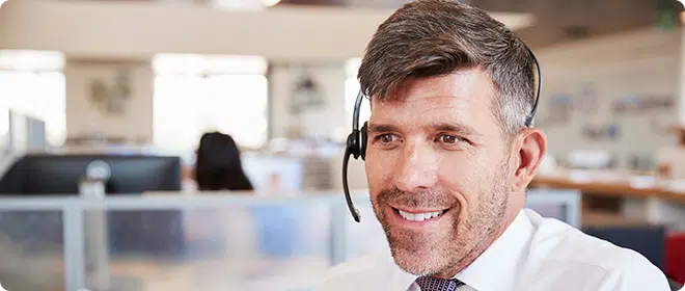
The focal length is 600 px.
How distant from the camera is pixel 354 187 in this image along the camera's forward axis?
591 centimetres

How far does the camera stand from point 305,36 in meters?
9.91

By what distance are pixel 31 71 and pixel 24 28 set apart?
3.53 metres

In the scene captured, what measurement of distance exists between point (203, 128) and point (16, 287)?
1108 cm

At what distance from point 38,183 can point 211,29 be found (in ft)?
22.9

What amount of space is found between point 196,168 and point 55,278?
4.95 ft

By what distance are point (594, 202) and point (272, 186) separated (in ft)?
14.7

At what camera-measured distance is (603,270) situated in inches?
31.5

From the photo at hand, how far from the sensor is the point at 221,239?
2.20m

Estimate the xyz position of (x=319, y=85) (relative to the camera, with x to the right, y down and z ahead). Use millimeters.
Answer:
(-495, -1266, 12773)

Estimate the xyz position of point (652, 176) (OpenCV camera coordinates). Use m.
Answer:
(3.10, 0.31, 6.03)

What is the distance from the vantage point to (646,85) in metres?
8.80

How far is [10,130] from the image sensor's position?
3.11 m

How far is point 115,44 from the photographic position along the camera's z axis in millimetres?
9352

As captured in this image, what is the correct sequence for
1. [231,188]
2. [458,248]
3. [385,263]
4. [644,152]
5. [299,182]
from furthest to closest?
[644,152] → [299,182] → [231,188] → [385,263] → [458,248]

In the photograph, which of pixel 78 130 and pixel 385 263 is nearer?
pixel 385 263

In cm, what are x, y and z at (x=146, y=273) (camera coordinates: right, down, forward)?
(-70, 46, 217)

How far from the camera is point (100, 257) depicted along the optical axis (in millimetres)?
2160

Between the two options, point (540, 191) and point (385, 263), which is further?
point (540, 191)

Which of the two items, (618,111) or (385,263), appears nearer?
(385,263)

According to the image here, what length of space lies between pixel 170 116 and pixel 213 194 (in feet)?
35.8

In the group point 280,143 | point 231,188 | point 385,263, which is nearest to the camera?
point 385,263

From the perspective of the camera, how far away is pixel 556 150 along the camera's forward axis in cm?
1077
